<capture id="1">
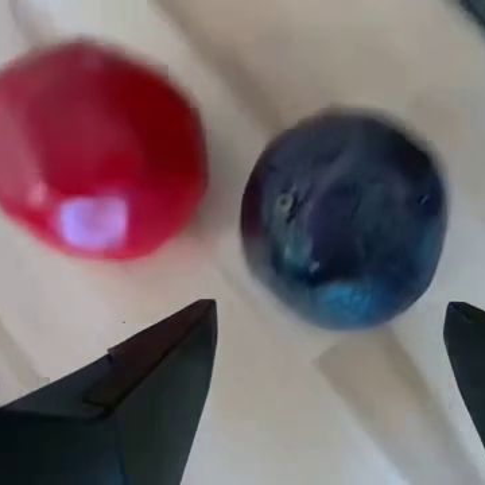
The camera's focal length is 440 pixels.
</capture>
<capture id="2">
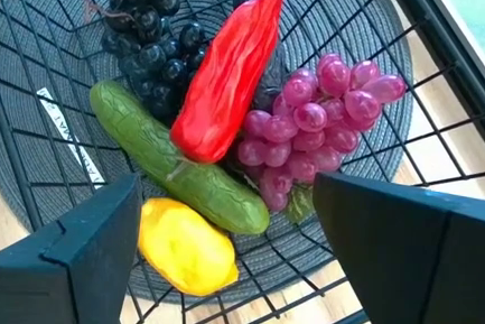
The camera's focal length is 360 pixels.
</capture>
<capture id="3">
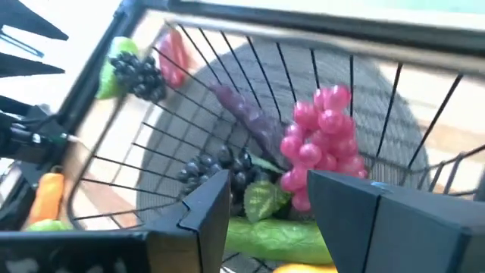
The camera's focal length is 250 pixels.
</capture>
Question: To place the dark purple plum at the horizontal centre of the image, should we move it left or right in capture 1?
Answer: left

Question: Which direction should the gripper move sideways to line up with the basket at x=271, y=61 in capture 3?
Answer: right

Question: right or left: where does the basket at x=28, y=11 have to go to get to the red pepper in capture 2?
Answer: right

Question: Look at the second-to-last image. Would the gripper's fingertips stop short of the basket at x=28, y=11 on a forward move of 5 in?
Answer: yes

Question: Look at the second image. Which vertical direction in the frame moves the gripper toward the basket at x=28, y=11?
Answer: up

